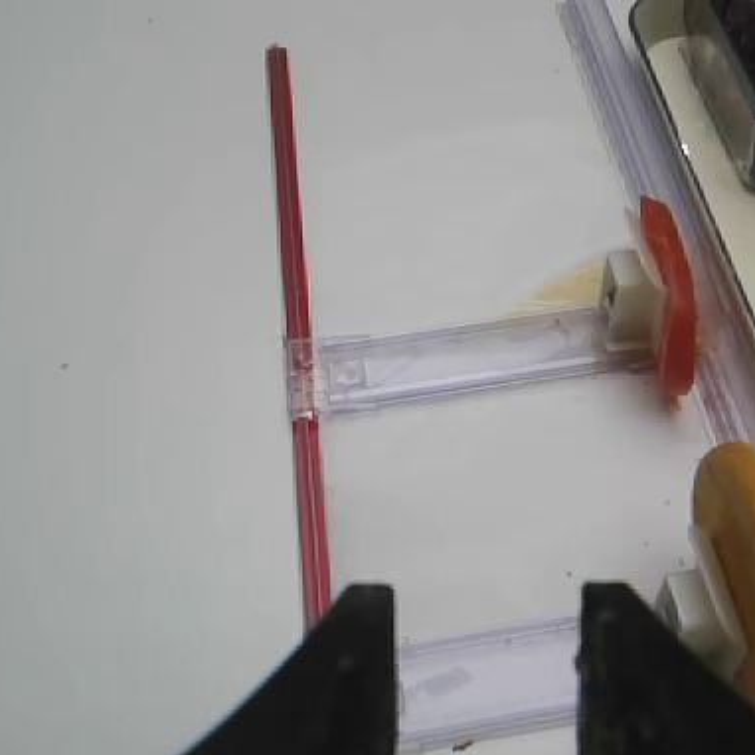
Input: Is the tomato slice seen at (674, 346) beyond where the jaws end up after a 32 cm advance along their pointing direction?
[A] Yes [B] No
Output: B
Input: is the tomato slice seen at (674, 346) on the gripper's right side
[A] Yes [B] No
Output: A
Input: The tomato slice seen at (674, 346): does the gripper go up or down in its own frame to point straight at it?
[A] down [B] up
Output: A
